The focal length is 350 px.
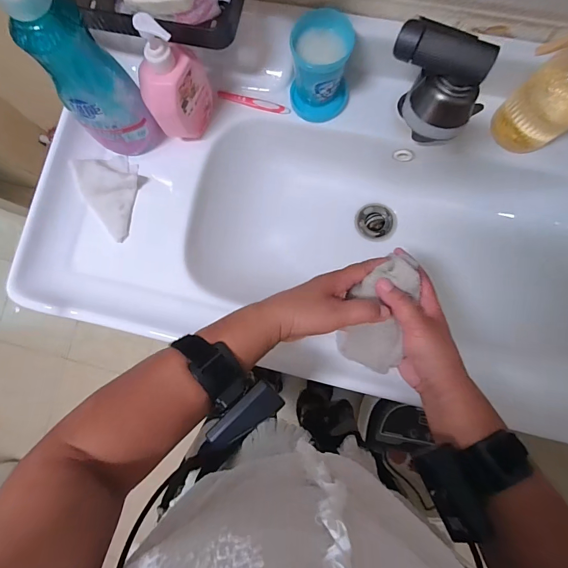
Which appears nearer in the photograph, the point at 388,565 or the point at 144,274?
the point at 388,565

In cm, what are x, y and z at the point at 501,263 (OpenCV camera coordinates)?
(33.2, -3.3, 55.6)

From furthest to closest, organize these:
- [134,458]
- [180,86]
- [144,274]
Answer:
[144,274], [180,86], [134,458]

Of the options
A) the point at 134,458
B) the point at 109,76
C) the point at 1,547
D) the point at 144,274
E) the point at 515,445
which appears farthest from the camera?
the point at 144,274

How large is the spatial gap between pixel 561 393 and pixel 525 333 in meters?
0.088

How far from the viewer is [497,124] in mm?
490

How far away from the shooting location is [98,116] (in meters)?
0.408

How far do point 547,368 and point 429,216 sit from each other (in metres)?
0.277

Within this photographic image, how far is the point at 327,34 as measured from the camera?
41.8cm

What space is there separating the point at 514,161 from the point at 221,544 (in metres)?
0.565

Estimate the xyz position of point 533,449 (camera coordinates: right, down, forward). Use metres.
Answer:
(0.383, 0.254, 0.579)

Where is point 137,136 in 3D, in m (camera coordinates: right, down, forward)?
(-0.201, -0.203, 0.464)

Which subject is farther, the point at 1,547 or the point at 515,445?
the point at 515,445

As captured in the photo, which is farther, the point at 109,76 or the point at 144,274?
the point at 144,274

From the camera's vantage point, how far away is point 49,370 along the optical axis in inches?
52.92

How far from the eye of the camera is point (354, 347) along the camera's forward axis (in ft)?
1.317

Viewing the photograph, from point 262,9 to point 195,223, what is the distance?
0.995ft

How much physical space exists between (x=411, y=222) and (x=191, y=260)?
37.7 centimetres

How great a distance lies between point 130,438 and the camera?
0.856 ft

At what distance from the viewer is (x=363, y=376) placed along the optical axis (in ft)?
1.532

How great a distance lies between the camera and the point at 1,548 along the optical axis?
7.60 inches

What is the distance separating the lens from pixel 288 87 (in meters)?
0.507

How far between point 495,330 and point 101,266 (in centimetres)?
61.2
